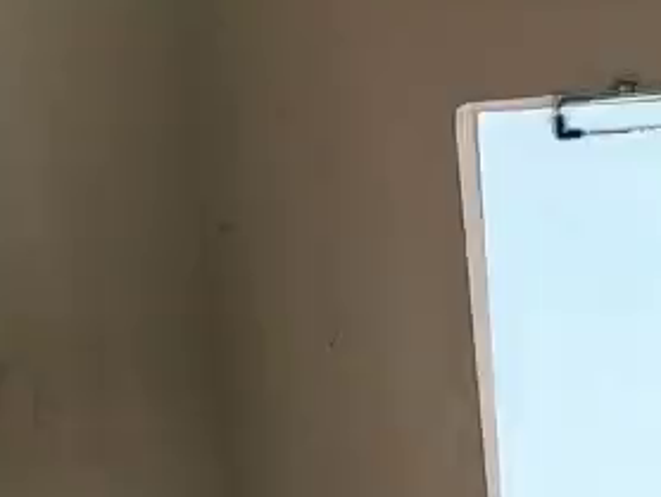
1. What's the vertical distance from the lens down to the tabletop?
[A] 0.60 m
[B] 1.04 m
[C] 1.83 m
A
